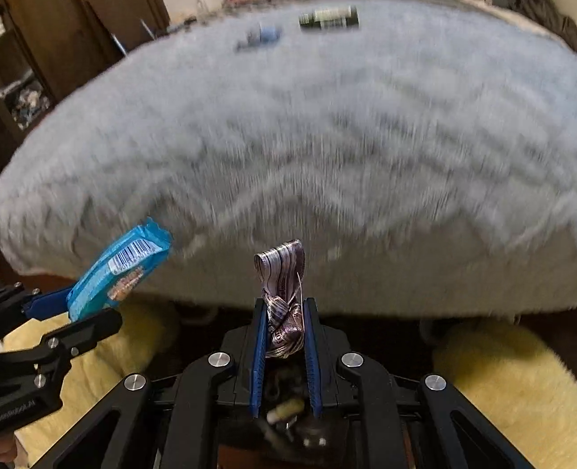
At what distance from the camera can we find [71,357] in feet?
0.335

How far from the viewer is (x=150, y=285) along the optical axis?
284 millimetres

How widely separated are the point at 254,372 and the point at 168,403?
0.026 metres

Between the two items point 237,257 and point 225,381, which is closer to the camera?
point 225,381

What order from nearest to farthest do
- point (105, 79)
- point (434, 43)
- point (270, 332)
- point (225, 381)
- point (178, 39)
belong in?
point (225, 381) < point (270, 332) < point (434, 43) < point (105, 79) < point (178, 39)

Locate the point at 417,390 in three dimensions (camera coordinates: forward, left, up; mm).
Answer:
(62, -37, -44)

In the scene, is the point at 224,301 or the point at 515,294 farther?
the point at 224,301

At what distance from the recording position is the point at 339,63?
0.190 m

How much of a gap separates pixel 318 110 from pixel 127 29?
6.172ft

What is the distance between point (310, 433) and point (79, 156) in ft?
1.902

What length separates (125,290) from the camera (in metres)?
0.142

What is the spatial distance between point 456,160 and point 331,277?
11.8 centimetres

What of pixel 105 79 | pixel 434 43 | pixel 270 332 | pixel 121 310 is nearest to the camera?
pixel 270 332

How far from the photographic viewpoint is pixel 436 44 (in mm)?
200

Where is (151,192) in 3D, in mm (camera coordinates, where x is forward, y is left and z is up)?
(188, 103, 32)

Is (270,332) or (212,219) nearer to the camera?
(270,332)

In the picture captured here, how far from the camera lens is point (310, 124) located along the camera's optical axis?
0.158 meters

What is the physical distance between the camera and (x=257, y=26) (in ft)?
1.406

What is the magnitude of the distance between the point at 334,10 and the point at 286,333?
0.402 metres

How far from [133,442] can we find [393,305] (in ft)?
0.721

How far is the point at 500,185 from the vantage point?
0.129 meters

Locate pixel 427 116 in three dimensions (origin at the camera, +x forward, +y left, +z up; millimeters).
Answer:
(141, -85, 72)

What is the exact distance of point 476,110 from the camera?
13.5 centimetres
